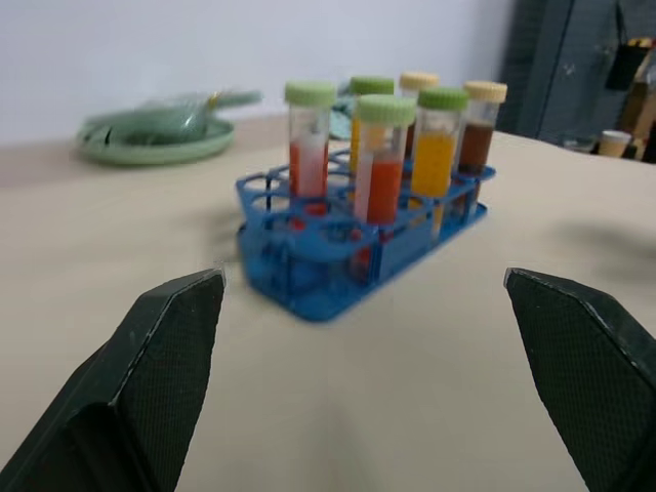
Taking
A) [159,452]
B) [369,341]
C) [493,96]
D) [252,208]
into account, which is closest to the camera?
[159,452]

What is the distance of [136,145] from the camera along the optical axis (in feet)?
1.594

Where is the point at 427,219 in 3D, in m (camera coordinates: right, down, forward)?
(0.074, -0.020, 0.300)

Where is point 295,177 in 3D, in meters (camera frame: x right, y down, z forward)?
(-0.023, -0.050, 0.292)

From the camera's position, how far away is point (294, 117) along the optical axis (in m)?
0.274

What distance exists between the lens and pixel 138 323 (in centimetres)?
6.8

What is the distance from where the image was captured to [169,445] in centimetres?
6.9

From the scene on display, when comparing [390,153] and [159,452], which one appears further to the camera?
[390,153]

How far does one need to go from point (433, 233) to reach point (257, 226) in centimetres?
14.4

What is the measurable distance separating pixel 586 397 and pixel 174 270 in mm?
252

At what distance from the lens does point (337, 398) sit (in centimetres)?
18.4

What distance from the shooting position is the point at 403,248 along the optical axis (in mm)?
294

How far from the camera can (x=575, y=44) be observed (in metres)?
1.009

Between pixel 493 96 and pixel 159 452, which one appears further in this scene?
pixel 493 96

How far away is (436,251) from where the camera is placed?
31.7 centimetres

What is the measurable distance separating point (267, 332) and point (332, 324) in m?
0.038

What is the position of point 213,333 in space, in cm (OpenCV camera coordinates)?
(-2.6, 2.0, 9.3)

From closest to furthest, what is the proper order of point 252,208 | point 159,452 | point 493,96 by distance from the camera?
1. point 159,452
2. point 252,208
3. point 493,96

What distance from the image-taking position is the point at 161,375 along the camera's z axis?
67 mm

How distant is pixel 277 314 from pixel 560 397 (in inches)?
6.96

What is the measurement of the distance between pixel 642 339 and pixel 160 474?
0.268ft

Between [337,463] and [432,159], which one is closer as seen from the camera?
[337,463]

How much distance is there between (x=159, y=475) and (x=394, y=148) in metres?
0.207
